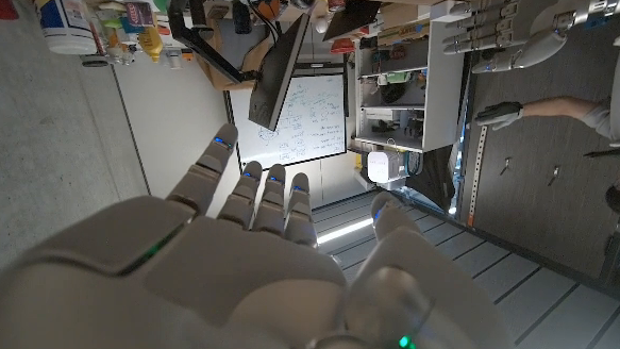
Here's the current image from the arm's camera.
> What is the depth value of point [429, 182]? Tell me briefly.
Estimated at 2.57 metres.
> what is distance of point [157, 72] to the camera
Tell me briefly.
Around 2.07 metres.
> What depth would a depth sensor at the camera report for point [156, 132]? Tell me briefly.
I'd say 2.14 metres.
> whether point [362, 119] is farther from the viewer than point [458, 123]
Yes.
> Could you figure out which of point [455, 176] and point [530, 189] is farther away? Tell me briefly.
Point [455, 176] is further away.
